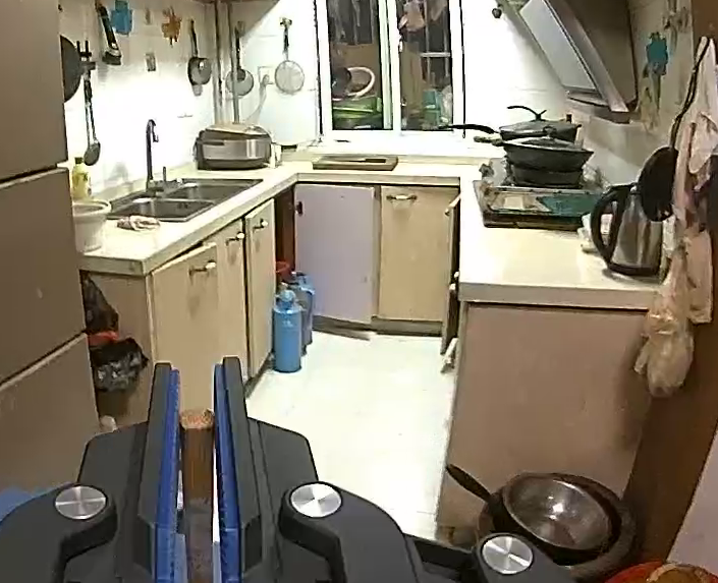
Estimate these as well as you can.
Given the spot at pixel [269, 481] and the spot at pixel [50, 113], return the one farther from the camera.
The spot at pixel [50, 113].
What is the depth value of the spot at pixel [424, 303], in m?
3.04m.
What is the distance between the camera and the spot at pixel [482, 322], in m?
1.45m.
